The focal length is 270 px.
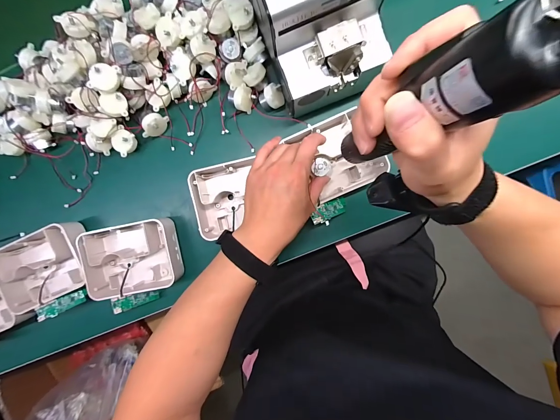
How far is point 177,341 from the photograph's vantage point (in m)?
0.274

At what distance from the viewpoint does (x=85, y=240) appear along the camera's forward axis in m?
0.380

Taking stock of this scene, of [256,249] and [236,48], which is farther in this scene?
[236,48]

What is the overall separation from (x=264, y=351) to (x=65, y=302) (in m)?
0.306

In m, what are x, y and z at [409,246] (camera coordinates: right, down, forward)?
(0.258, 0.073, 0.536)

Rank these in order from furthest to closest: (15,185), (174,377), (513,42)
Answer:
1. (15,185)
2. (174,377)
3. (513,42)

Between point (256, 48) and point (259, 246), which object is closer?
point (259, 246)

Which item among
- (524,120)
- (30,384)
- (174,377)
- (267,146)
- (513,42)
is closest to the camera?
(513,42)

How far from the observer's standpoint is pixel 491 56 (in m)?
0.101

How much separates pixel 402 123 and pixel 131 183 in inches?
16.01

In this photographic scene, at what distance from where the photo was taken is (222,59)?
373 mm

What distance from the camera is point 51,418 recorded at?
641mm

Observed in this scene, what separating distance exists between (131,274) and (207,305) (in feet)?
0.631

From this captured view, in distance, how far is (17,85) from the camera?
363 mm

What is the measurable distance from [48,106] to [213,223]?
0.891ft

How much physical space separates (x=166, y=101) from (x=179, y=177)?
108mm

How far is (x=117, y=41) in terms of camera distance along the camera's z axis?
13.52 inches

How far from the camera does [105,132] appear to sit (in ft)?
1.231

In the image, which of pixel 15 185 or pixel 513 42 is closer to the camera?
pixel 513 42

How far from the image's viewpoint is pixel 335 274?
1.675ft

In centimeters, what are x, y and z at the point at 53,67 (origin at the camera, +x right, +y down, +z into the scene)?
(-32.0, -20.1, 37.9)

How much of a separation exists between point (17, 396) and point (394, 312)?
3.663 feet

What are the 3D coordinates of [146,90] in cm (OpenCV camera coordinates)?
(-18.5, -16.5, 37.2)
